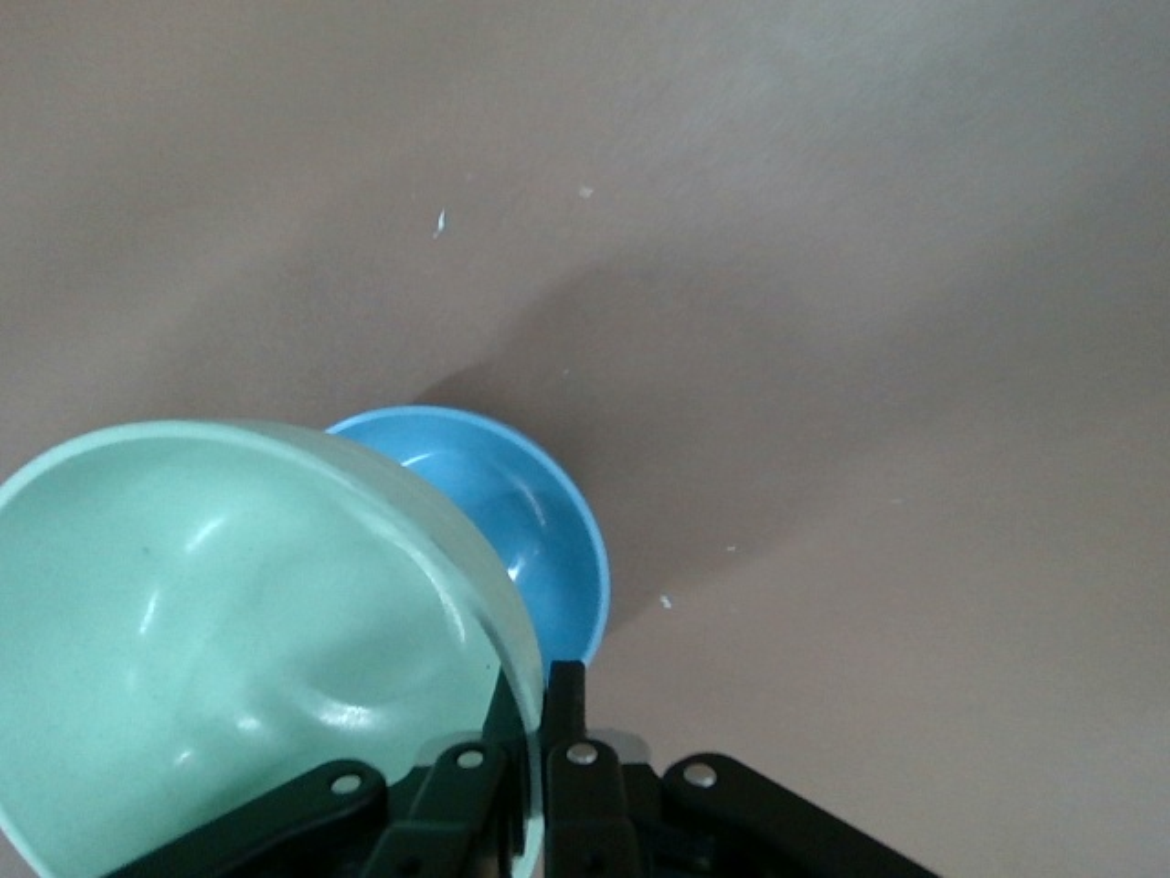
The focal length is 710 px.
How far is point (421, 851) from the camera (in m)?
0.088
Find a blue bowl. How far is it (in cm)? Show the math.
Location: (514, 492)
Opposite edges: (406, 406), (604, 626)
Apparent size = √((604 − 406)² + (626 − 406)²) = 296 px
Physical size ≈ 11.5 cm
Depth = focal length × physical size ÷ apparent size = 710 × 11.5 ÷ 296 = 27.6 cm
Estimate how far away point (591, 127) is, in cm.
27.2
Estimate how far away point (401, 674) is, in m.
0.203
